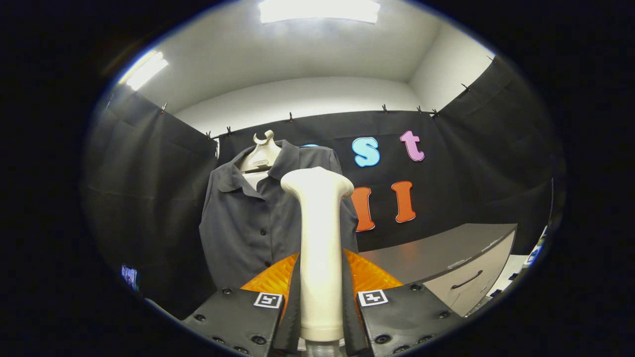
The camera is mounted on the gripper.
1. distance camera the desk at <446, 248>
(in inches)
roughly 15.0 inches
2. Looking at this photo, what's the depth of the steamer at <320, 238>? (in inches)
roughly 4.6 inches
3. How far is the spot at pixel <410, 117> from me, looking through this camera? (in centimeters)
roughly 129.8 centimeters
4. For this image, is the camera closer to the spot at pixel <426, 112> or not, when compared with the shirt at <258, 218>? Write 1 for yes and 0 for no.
0
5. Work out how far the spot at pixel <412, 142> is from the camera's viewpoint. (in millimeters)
roughly 1193 millimeters
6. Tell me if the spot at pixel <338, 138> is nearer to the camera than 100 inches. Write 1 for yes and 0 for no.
1
